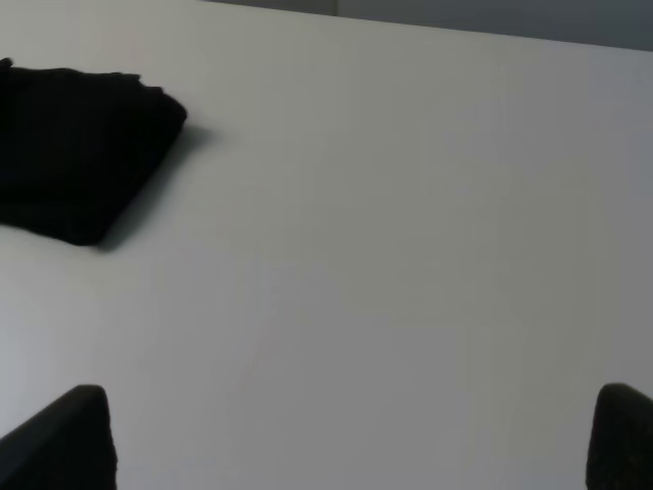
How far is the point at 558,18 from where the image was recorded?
0.707 meters

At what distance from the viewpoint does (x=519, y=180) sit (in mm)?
495

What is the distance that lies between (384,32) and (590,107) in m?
0.218

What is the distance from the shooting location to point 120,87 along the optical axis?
0.545m

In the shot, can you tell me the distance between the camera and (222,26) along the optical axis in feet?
2.166

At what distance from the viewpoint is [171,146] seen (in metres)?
0.545

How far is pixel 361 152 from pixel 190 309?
20.0 centimetres

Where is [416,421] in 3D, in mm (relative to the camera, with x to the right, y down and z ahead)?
(56, 104, 373)

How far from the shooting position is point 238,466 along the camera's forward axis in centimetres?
36.3

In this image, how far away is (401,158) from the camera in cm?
51.7

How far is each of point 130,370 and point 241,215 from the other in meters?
0.147

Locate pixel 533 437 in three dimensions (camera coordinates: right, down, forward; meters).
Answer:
(0.122, 0.110, 0.363)

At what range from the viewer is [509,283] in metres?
0.433

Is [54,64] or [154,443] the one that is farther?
[54,64]

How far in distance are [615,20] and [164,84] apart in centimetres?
49.4

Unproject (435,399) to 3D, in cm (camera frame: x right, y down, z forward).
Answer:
(6.9, 9.3, 38.2)

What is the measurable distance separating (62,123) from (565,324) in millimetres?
427

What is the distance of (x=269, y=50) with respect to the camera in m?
0.628

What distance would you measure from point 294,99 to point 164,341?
0.269 metres

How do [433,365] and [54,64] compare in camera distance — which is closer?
[433,365]

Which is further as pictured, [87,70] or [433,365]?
[87,70]
